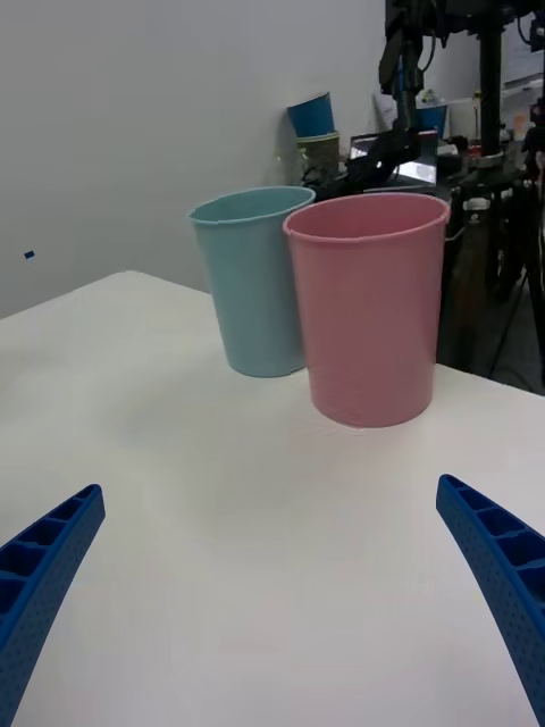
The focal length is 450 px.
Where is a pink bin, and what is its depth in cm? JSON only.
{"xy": [363, 319], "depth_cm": 42.9}
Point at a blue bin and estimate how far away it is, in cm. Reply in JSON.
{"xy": [253, 278], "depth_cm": 54.5}
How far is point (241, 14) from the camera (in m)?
1.686
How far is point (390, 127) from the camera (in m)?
2.435
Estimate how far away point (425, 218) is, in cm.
46.6
